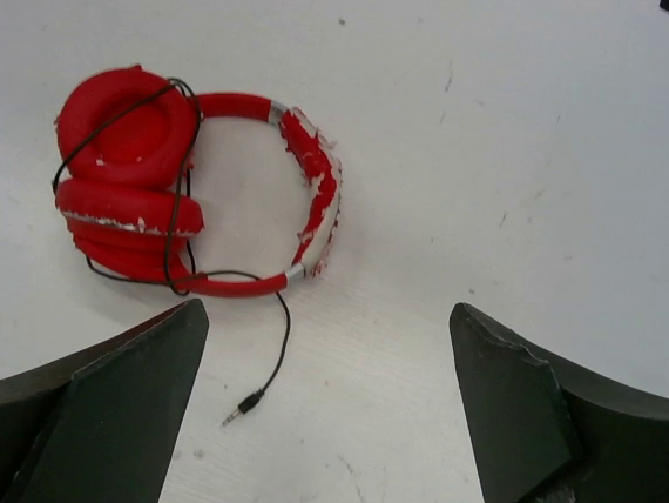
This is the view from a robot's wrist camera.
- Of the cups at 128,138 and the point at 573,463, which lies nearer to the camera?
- the point at 573,463
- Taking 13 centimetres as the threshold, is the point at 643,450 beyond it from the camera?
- no
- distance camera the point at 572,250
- 38.3 centimetres
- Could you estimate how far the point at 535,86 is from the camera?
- 42.2 centimetres
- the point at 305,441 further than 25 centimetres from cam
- yes
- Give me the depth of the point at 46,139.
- 37.0 centimetres
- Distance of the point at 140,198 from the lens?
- 29.0 centimetres
